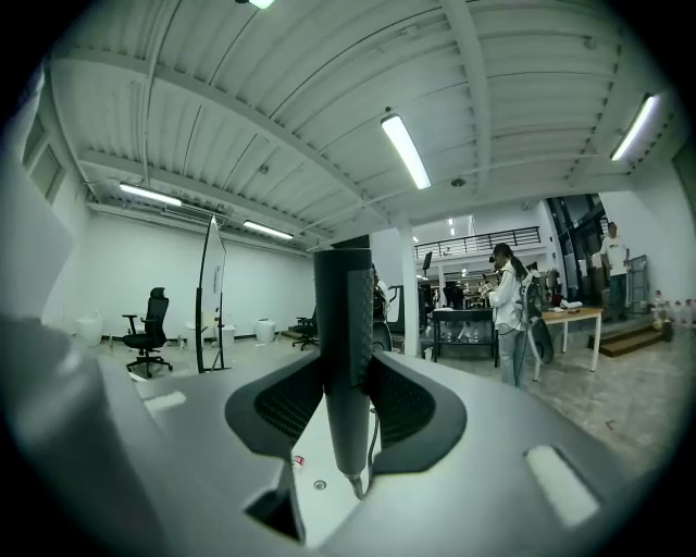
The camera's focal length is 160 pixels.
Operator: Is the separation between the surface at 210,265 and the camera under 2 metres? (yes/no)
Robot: Yes
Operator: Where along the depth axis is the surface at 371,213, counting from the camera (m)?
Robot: About 3.458 metres
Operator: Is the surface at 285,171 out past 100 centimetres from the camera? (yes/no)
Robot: Yes
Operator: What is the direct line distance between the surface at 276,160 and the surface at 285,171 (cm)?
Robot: About 24.0 centimetres
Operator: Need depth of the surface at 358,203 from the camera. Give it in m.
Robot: About 2.782 metres
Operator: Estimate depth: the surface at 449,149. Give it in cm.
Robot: About 163.3 centimetres
